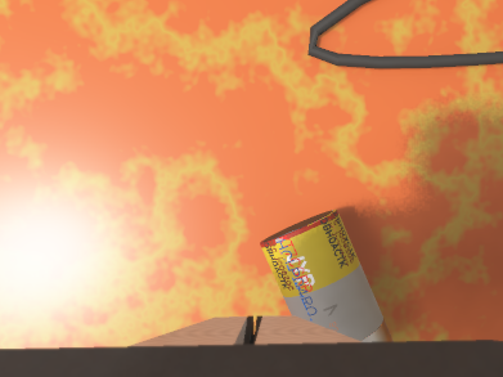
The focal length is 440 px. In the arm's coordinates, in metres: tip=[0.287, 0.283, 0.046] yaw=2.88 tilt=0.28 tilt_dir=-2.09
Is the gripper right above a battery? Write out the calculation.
Battery: pixel (324, 278)
Spot straight below the gripper: (254, 273)
Error right in the image ~ 0.025 m
Error up in the image ~ 0.003 m
Image right, in the arm's axes = (cos(yaw), sin(yaw)) = (cos(2.88), sin(2.88)) = (-0.966, 0.259)
Image up, in the arm's axes = (-sin(yaw), cos(yaw)) = (-0.259, -0.966)
Move = error right * image right + error up * image up = 0.025 * (-0.966, 0.259) + 0.003 * (-0.259, -0.966) = (-0.025, 0.004) m
Goal = tip + move = (0.287, 0.283) + (-0.025, 0.004) = (0.262, 0.287) m
Length of the move = sqrt((-0.025)**2 + 0.004**2) = 0.025 m
Lined up (within 0.02 m)? 0.025 >= 0.02, so no
